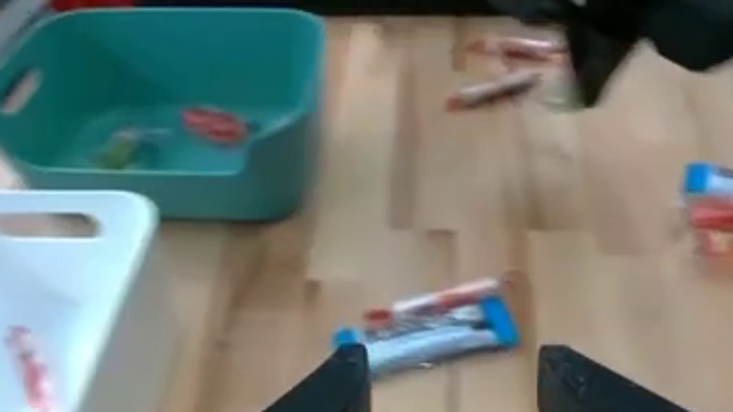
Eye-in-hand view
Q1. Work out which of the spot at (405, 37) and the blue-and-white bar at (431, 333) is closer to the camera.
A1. the blue-and-white bar at (431, 333)

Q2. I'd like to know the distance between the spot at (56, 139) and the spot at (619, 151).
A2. 0.39 metres

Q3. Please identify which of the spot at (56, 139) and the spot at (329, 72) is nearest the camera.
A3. the spot at (56, 139)

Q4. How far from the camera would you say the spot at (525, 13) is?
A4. 0.34 metres

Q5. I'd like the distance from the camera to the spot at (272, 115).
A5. 0.50 metres

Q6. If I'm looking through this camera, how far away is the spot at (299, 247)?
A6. 0.41 metres

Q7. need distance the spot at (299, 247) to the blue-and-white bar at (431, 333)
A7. 0.11 metres

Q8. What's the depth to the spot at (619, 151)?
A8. 0.46 metres

